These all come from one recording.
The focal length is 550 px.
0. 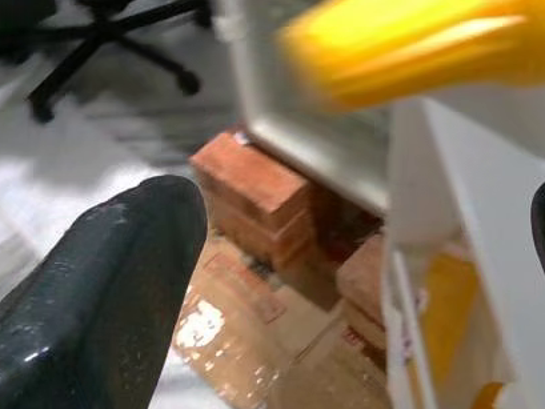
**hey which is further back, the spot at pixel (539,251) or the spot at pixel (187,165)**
The spot at pixel (187,165)

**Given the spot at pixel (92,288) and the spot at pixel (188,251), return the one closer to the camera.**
The spot at pixel (92,288)

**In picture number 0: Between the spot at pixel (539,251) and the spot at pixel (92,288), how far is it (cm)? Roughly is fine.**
7 centimetres

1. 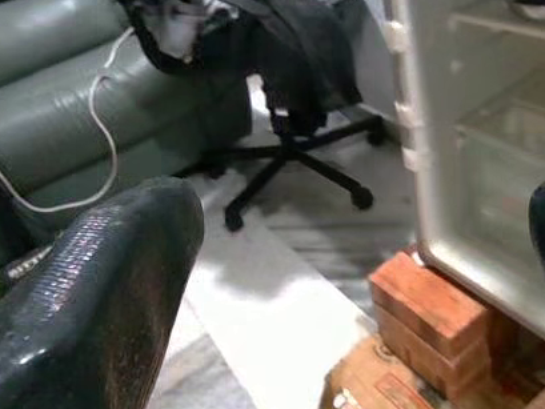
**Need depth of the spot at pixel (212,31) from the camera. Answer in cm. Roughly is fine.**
116 centimetres

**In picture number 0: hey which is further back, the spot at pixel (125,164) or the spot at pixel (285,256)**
The spot at pixel (125,164)

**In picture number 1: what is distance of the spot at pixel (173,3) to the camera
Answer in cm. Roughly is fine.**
116 centimetres

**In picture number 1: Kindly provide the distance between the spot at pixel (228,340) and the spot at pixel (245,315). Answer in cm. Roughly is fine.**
7 centimetres

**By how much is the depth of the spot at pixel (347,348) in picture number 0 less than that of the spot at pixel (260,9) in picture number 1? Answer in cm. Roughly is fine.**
20 centimetres

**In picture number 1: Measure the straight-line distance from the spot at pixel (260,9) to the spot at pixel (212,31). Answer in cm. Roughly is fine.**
12 centimetres

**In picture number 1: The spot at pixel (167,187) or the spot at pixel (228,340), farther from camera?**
The spot at pixel (228,340)

